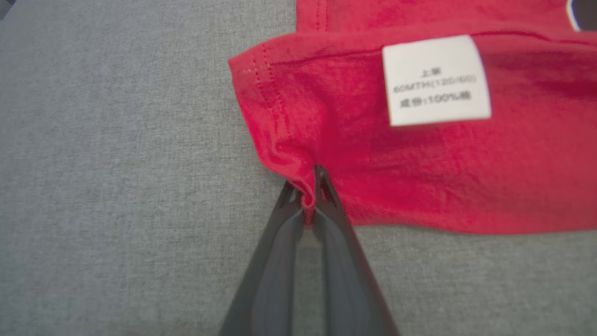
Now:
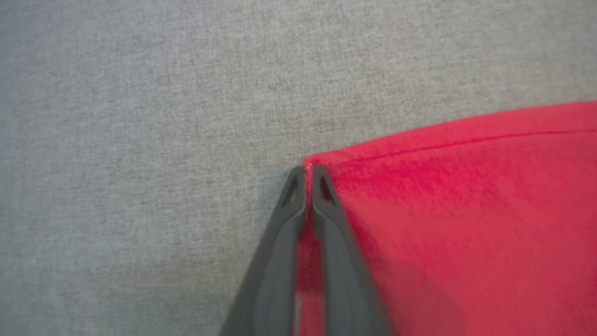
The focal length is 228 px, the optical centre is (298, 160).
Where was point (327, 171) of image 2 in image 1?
moved
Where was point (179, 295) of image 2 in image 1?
[205, 55]
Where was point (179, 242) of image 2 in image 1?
[213, 24]
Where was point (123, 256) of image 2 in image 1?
[168, 37]
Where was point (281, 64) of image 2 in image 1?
out of view
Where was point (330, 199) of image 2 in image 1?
on the gripper
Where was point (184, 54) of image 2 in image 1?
out of view
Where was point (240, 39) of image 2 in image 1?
out of view
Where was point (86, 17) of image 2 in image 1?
out of view
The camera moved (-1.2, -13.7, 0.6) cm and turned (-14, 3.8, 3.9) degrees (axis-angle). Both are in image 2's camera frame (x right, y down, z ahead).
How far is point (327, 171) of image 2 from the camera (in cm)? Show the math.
In image 1: it moved, so can't triangulate
Depth ≈ 9.2 cm
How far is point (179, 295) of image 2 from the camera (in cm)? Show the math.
In image 1: (205, 55)
Lens distortion: small
With the camera's turn undone = (205, 55) rotated by (14, -3.8, -3.9) degrees = (159, -19)
Disparity in y = -19 - 295 = -314 px
Pixels from centre = -19 - 160 = -179 px
Depth = (focal length * move down - pixels from centre * move ahead) / disparity = (228 * (-13.7) - (-179) * 0.6) / (-314) = (-3123.6 - (-107.4)) / (-314) = -3016.2 / (-314) = 9.6 cm
